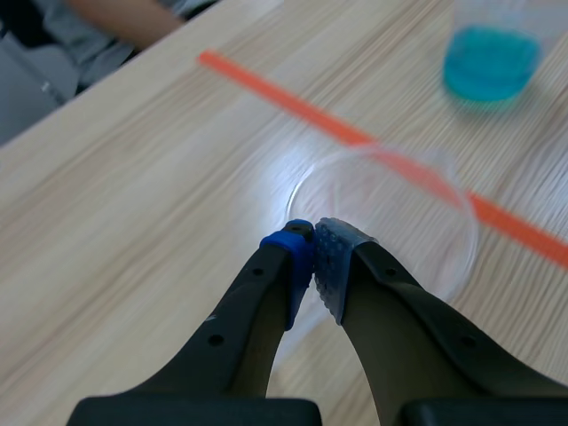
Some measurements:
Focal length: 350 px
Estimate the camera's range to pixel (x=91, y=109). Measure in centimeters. 36.6
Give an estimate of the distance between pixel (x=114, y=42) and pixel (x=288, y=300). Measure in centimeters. 69.0
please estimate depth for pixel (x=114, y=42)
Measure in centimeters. 61.9
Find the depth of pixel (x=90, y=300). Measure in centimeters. 26.0
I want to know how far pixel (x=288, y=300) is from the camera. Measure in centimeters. 10.6
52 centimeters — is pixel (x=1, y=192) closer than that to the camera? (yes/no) yes
